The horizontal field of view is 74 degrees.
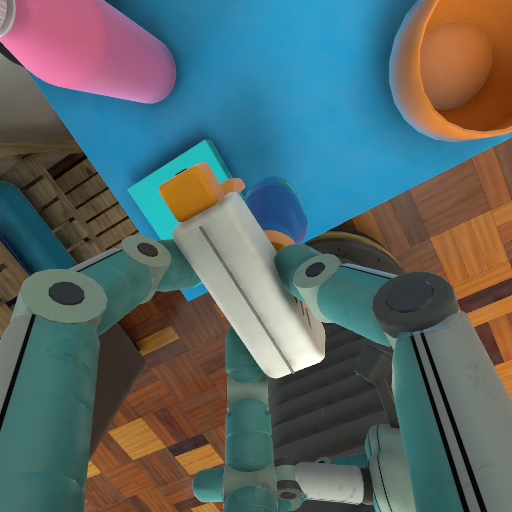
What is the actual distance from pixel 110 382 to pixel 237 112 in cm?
117.9

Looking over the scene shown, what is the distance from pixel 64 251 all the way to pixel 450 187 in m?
1.210

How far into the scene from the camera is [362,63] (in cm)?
32.4

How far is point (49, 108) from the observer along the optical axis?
0.762 meters

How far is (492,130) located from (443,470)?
1.032ft

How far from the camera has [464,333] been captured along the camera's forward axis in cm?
6.7

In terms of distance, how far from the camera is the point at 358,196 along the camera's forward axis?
36.7 cm

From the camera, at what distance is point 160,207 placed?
362mm

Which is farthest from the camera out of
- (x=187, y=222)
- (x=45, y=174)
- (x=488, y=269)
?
(x=488, y=269)

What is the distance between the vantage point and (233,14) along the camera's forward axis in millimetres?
318

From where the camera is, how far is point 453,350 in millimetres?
63

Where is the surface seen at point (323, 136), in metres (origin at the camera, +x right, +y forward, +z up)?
(0.069, 0.349, 0.122)

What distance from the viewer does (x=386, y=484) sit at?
200 millimetres

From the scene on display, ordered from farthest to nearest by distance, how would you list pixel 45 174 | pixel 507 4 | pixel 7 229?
pixel 45 174
pixel 7 229
pixel 507 4

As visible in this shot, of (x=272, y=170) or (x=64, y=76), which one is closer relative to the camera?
(x=64, y=76)

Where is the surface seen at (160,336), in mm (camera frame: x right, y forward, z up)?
(-420, 1498, -354)

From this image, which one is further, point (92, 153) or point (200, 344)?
point (200, 344)

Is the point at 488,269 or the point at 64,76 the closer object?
the point at 64,76

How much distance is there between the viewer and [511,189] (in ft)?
3.856

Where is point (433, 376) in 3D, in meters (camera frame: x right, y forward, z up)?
(0.031, 0.060, -0.021)

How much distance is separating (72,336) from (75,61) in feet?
0.631

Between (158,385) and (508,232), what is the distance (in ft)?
5.168
